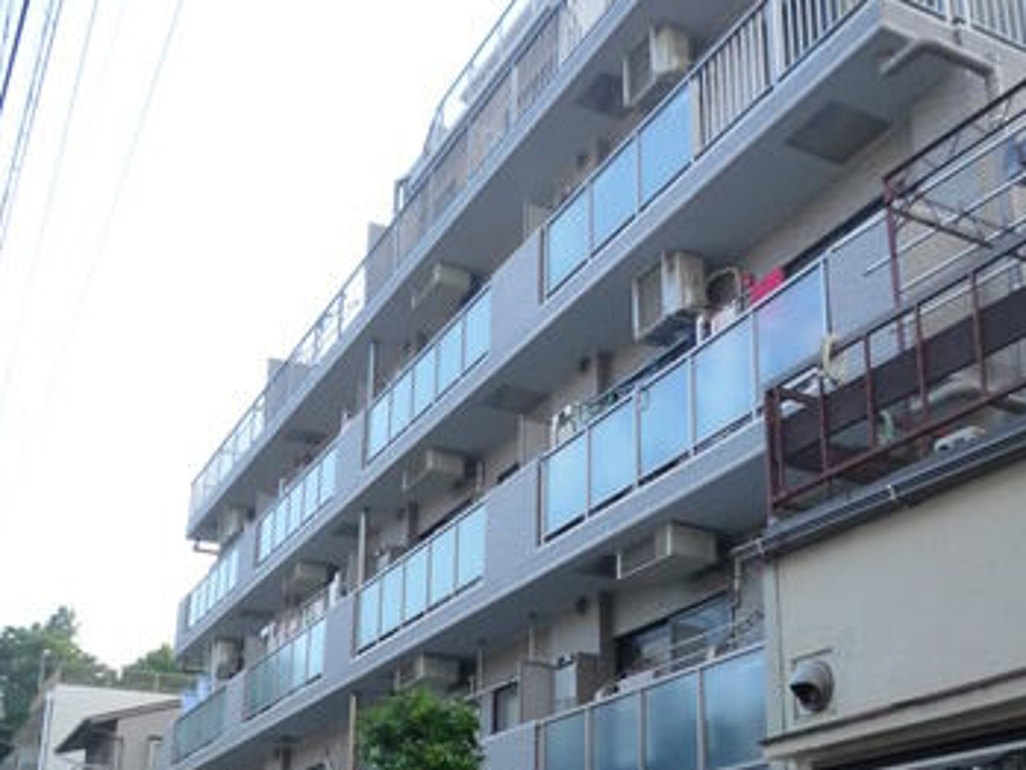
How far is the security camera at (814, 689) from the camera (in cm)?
525.1
